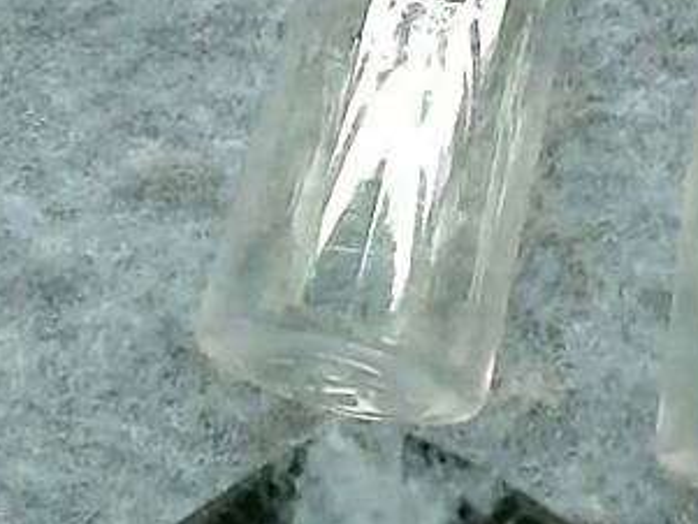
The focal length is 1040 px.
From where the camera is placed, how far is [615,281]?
17.1 centimetres

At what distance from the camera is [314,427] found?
0.166 meters

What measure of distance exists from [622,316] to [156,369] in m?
0.077

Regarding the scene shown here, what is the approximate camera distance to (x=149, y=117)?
0.190 meters

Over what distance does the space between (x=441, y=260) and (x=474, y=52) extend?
0.032 meters

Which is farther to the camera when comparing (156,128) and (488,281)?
(156,128)

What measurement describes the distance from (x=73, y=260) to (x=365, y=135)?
62mm

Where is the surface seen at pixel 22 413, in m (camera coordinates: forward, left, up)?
(0.171, 0.053, -0.025)

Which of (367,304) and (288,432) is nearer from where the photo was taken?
(367,304)

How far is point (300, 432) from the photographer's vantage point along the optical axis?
0.166 meters

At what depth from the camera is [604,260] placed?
0.172 m

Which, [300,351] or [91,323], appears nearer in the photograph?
[300,351]

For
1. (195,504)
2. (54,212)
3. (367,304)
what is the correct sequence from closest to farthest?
1. (367,304)
2. (195,504)
3. (54,212)

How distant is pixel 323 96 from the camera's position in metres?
0.151

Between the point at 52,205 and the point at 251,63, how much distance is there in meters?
0.043

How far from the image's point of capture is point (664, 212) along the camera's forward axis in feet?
0.574

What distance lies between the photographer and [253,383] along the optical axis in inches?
6.47

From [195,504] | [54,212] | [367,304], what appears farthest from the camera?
[54,212]

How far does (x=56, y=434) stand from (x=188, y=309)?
0.029 metres

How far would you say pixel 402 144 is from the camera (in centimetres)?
14.7

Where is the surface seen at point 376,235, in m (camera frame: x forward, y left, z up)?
(0.143, -0.004, 0.004)

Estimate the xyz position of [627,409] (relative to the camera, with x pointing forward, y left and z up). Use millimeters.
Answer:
(162, -44, -23)
